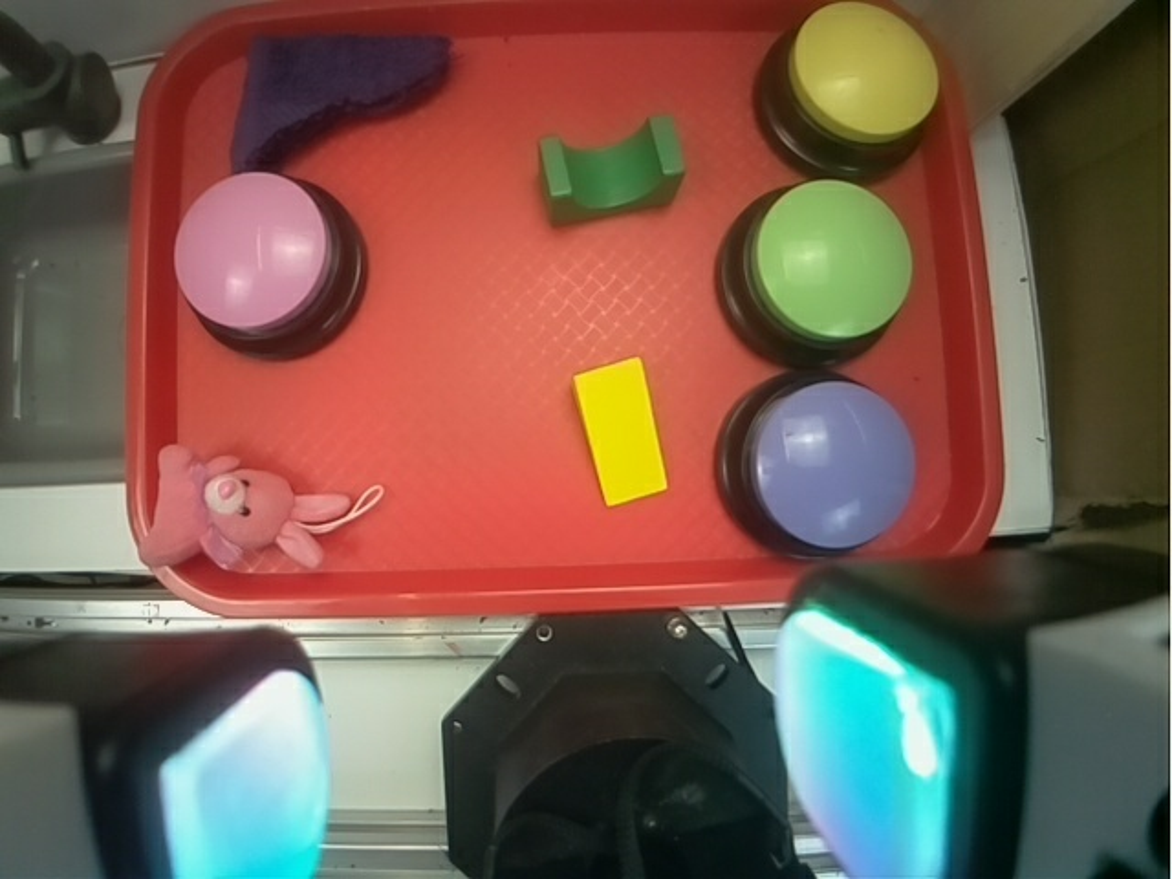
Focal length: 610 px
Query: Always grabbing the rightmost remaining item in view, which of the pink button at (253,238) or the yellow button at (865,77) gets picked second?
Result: the pink button
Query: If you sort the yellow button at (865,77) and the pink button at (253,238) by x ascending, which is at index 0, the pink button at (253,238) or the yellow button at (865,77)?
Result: the pink button
